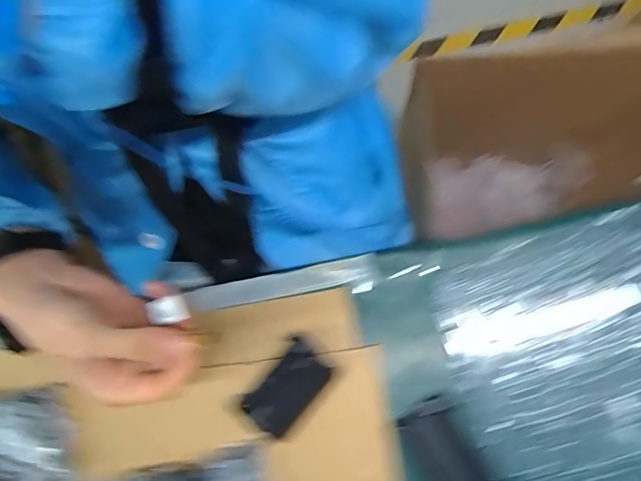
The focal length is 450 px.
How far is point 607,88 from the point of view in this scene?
26.92 inches

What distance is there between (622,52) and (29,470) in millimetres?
848

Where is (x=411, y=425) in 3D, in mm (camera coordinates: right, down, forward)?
(66, 134, 323)

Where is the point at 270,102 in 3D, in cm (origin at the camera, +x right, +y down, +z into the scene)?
(-3.4, -9.3, 30.2)

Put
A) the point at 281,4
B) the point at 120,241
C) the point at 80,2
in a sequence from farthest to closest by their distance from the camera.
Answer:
the point at 120,241, the point at 281,4, the point at 80,2

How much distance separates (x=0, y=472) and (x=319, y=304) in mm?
259

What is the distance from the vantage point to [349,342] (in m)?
0.34

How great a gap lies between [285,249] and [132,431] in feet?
0.75

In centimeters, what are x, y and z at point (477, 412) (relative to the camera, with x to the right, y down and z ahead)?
(11.4, 12.5, 32.5)

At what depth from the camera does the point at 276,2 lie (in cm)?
26.6

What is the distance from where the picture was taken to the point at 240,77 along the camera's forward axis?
28.1cm

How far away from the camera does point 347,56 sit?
0.974ft

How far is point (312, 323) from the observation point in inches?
13.79

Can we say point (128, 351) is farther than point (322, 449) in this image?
No

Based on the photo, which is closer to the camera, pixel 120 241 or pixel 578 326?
pixel 578 326

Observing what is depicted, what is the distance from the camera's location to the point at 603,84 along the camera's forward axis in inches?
26.98

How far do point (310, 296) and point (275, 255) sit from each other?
15.2 centimetres

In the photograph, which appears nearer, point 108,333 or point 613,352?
point 108,333

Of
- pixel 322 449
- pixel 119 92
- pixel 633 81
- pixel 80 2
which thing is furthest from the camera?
pixel 633 81

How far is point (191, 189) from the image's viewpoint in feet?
1.47

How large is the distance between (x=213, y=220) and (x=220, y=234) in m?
0.02

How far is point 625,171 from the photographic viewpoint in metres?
0.71
